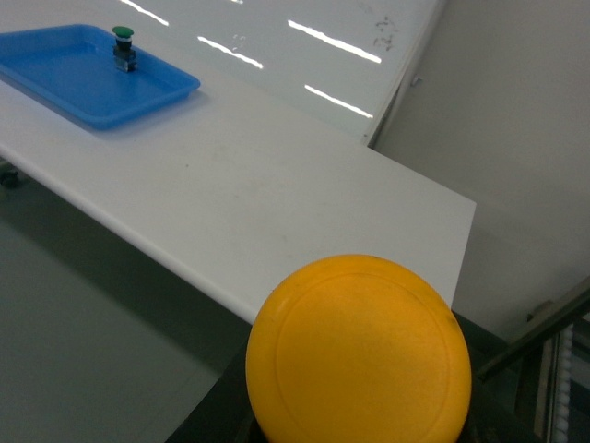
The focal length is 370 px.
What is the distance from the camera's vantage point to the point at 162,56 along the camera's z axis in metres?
0.834

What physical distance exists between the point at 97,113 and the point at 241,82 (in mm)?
342

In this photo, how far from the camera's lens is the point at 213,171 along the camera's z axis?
0.595 metres

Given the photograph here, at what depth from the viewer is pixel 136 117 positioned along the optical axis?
63.7cm

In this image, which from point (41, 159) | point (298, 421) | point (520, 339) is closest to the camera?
point (298, 421)

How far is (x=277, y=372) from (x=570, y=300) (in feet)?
3.631

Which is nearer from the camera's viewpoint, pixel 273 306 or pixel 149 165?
pixel 273 306

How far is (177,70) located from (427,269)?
2.008ft

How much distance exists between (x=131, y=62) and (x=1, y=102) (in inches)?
9.58

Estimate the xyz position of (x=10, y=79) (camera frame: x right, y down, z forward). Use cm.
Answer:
(-47.8, -25.1, 60.1)

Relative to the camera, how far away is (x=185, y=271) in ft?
1.468

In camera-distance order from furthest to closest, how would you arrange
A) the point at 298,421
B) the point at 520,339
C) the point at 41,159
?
the point at 520,339 > the point at 41,159 > the point at 298,421

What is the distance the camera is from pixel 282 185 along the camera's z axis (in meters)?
0.616

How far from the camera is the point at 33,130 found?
1.788ft

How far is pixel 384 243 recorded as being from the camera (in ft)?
1.913

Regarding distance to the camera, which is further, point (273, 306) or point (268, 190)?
point (268, 190)

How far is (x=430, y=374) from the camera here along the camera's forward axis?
0.065 meters

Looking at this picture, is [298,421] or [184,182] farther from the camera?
[184,182]

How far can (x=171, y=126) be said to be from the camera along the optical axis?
64.7 cm

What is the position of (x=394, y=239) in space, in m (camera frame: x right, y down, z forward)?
(0.151, 0.013, 0.595)

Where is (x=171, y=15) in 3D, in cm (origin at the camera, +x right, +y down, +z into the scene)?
(-31.4, -52.6, 88.1)
